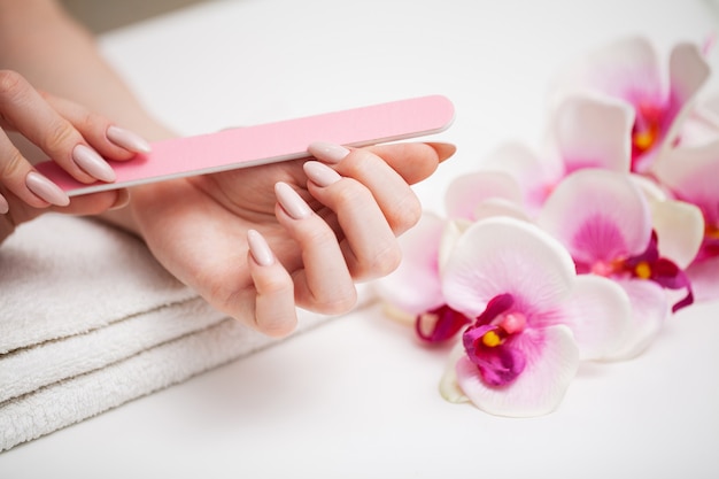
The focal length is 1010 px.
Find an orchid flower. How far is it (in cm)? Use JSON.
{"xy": [523, 318], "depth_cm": 38.5}
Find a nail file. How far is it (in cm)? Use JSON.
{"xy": [270, 144], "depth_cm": 39.0}
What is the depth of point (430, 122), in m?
0.378
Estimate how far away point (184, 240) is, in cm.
41.3
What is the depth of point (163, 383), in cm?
42.0
